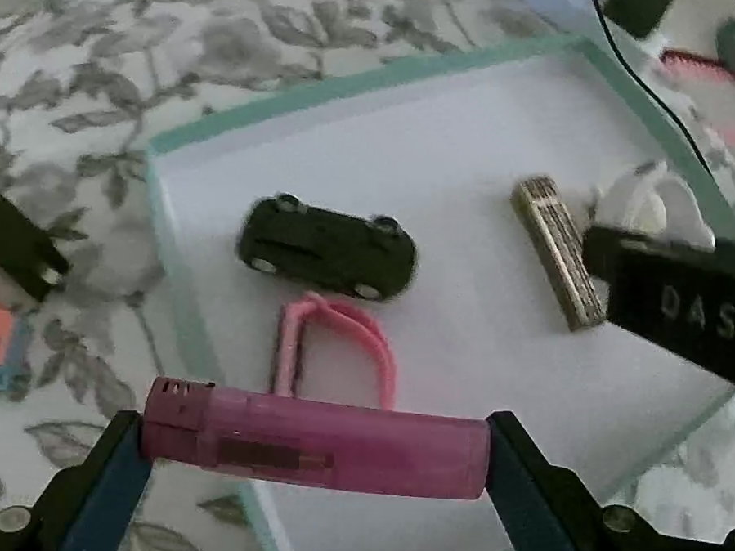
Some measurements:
Operator: Imagine arms parked at each side of the frame. Which arm, left or right, would need to stretch more to reach the black charger? Return JSON.
Robot: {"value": "right"}
Operator: After swapping the positions of the black charger and the pink lighter in an editor, which side of the black charger is the pink lighter on, right or left? Return JSON.
Robot: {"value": "left"}
Operator: If someone said the pink lighter is nearer the camera than the black charger, would they be wrong or right? Return JSON.
Robot: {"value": "right"}
Operator: If a level laser beam moves upward across the image from its bottom, which of the pink lighter or the black charger does it cross first? Return JSON.
Robot: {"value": "the pink lighter"}
